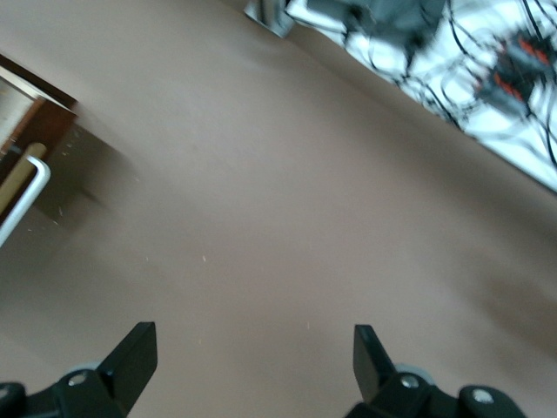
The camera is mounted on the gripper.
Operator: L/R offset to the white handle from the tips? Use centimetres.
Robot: left: 31.5
